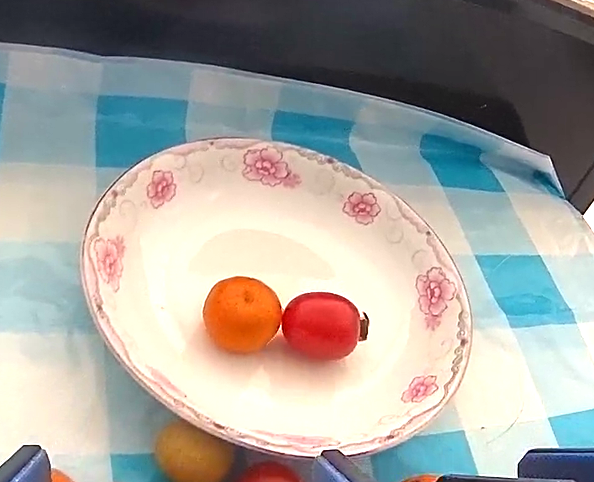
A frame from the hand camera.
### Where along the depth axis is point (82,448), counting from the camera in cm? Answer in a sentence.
From the viewpoint of this photo, point (82,448) is 22.6 centimeters away.

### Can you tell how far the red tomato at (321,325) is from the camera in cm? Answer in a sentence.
The distance from the camera to the red tomato at (321,325) comes out to 27.4 centimeters.

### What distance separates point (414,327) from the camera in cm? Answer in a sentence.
The depth of point (414,327) is 30.9 centimeters.

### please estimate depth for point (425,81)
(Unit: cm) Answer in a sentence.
The distance from the camera to point (425,81) is 42.3 centimeters.

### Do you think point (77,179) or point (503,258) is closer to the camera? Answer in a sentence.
Of point (503,258) and point (77,179), the one nearer the lens is point (77,179).

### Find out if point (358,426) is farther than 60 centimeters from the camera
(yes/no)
no

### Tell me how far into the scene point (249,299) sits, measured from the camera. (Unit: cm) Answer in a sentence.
From the look of it, point (249,299) is 26.6 centimeters from the camera.

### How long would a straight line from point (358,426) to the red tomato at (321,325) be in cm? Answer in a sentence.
From point (358,426) to the red tomato at (321,325) it is 4.7 centimeters.

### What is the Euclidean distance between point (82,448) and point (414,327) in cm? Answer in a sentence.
The estimated distance from point (414,327) to point (82,448) is 16.9 centimeters.

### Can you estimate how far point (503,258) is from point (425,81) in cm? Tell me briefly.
Straight-line distance, point (425,81) to point (503,258): 13.2 centimeters.

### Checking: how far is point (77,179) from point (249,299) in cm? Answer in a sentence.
The straight-line distance between point (77,179) and point (249,299) is 13.1 centimeters.

